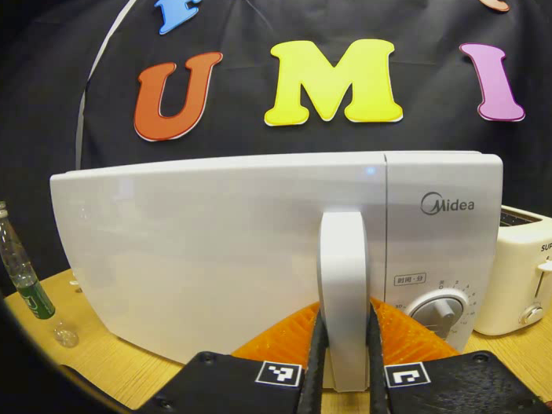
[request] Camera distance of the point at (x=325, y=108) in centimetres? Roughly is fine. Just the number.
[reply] 54
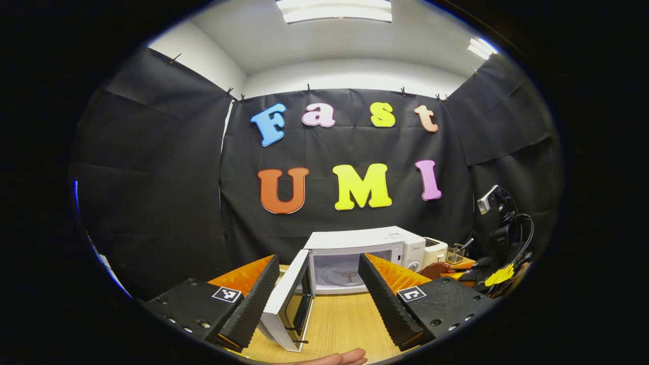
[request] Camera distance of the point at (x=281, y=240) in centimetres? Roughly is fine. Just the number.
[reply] 83
